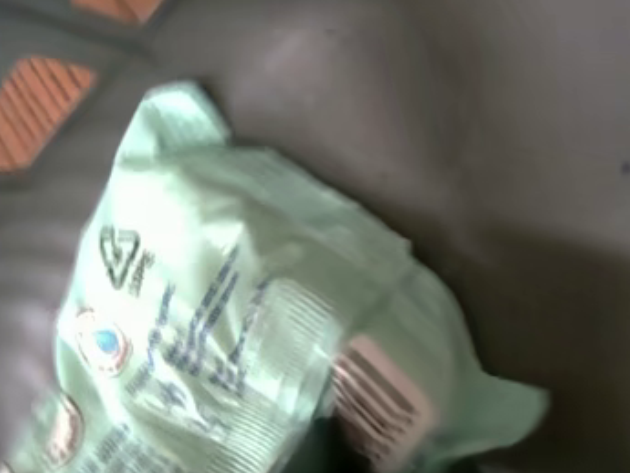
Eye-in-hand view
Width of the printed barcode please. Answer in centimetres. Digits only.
1.5

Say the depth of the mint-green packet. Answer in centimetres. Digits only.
8.7

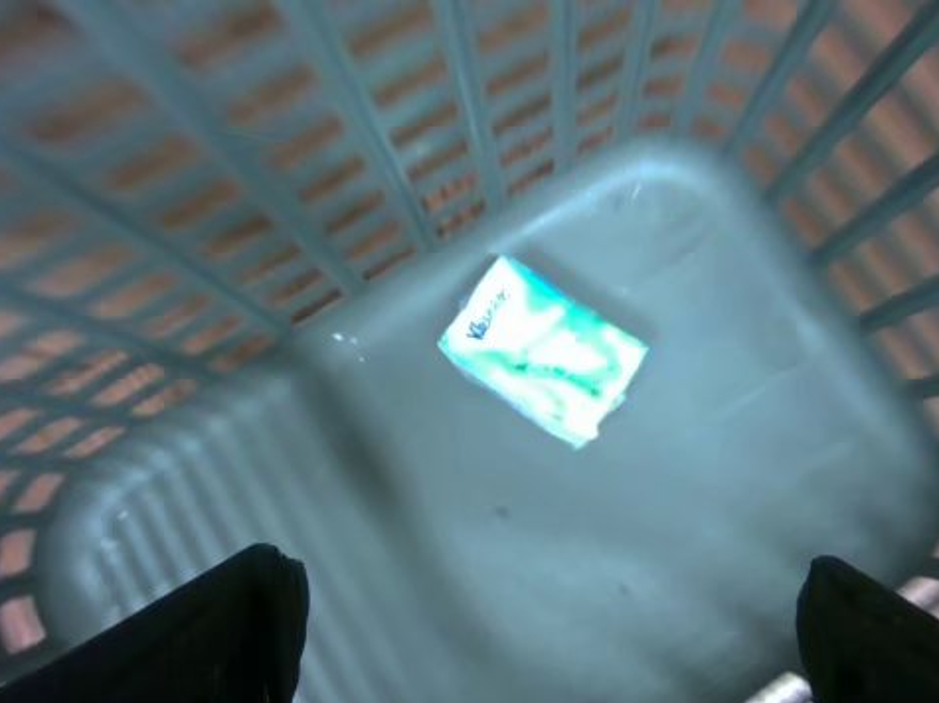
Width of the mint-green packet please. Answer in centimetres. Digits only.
4.9

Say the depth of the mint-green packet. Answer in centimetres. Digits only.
26.9

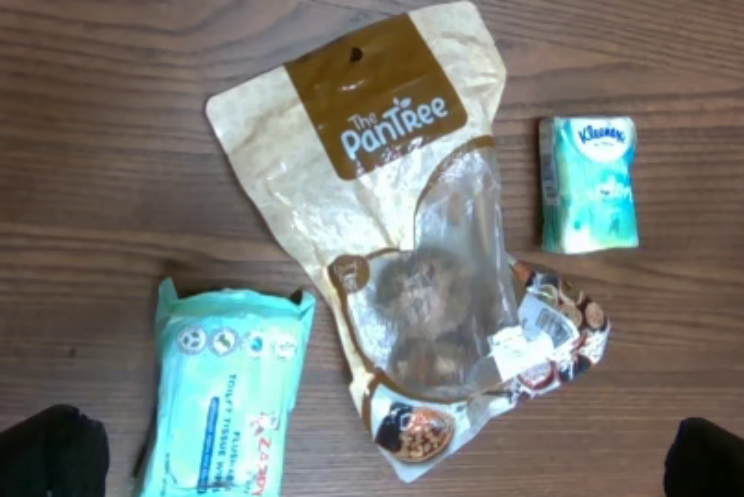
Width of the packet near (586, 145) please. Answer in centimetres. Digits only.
4.7

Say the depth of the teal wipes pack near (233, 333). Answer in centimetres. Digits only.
29.3

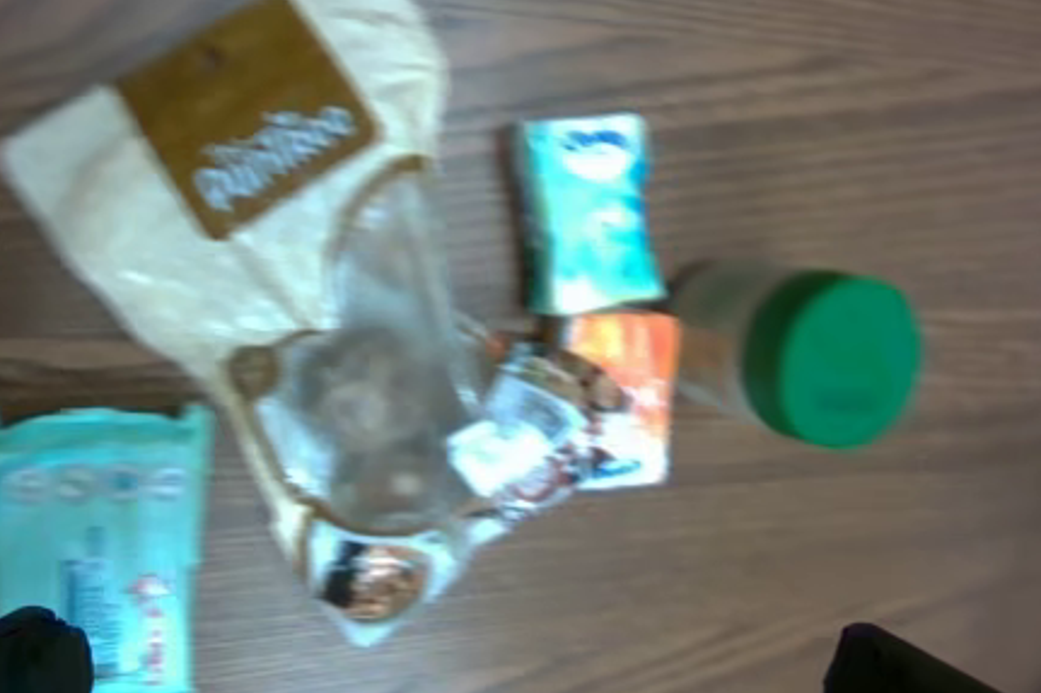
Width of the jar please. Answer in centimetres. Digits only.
6.1

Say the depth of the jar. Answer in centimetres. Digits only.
28.1

